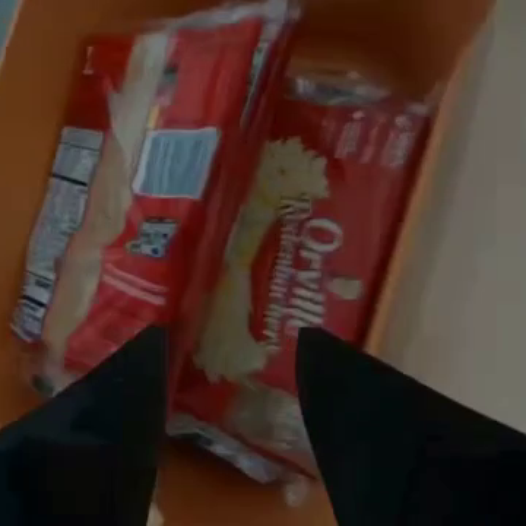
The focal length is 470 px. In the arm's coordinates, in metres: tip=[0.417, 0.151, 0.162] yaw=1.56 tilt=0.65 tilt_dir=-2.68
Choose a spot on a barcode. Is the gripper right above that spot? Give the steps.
Barcode: pixel (178, 151)
Spot straight below the gripper: (314, 364)
Error right in the image ≈ -0.038 m
Error up in the image ≈ 0.083 m
Image right, in the arm's axes = (cos(yaw), sin(yaw)) = (cos(1.56), sin(1.56)) = (0.011, 1.000)
Image up, in the arm's axes = (-sin(yaw), cos(yaw)) = (-1.000, 0.011)
Move = error right · image right + error up · image up = -0.038 · (0.011, 1.000) + 0.083 · (-1.000, 0.011) = (-0.083, -0.037) m
Goal = tip + move = (0.417, 0.151) + (-0.083, -0.037) = (0.334, 0.114) m
Length of the move = √((-0.083)² + (-0.037)²) = 0.091 m
Lined up (within 0.02 m)? 0.091 ≥ 0.02, so no
